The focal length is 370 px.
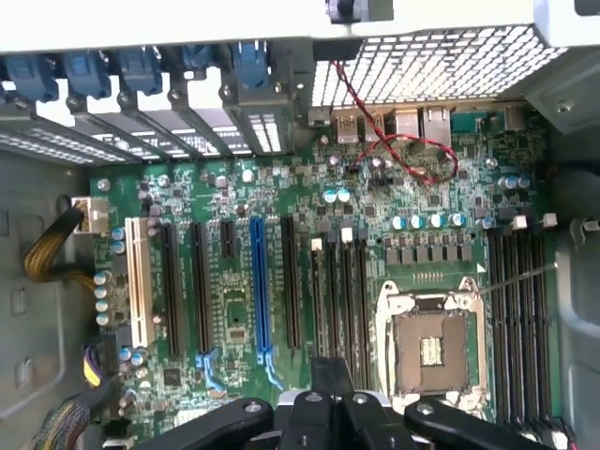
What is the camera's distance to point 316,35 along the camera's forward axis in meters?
0.105

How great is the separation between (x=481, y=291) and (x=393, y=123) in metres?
0.126

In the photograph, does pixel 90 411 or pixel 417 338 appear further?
pixel 417 338

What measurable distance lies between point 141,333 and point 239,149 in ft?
0.449

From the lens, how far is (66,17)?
0.103 m

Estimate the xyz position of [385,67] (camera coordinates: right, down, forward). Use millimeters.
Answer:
(39, -74, 167)

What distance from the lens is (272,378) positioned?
0.244 meters

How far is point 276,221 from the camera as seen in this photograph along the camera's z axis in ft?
0.841

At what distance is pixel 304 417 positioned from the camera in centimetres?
9.5

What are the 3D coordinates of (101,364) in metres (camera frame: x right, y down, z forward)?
(-0.127, 0.087, 0.235)

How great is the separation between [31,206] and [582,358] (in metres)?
0.355

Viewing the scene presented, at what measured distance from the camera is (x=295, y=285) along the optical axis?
0.818 feet

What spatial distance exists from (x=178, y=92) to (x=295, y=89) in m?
0.062

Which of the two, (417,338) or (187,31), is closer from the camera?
(187,31)

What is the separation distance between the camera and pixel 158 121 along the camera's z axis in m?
0.166

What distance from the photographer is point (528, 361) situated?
25.5 cm

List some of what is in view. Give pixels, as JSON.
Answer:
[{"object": "red wire", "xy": [412, 154]}]
